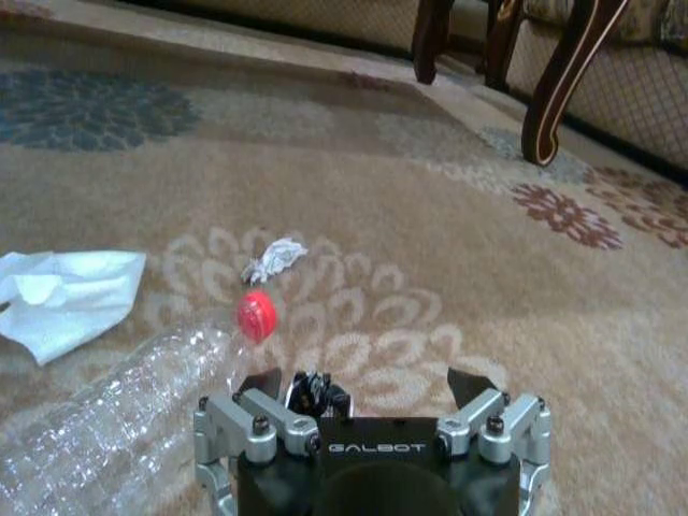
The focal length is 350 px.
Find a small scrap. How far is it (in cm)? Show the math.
Location: (273, 259)
Edge pixels: (245, 282), (298, 242)
Size in pixels = √((298 - 245)² + (282 - 242)²) = 66 px
True size ≈ 6.9 cm
Depth = focal length × true size / size in pixels = 350 × 6.9 / 66 = 36.6 cm
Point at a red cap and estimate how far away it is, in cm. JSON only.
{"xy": [256, 313], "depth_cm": 27.9}
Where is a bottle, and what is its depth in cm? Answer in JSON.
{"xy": [118, 414], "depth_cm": 21.3}
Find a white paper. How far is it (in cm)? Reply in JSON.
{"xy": [65, 297], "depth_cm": 25.6}
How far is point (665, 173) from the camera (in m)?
1.07
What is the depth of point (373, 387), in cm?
30.3
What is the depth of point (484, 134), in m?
1.02
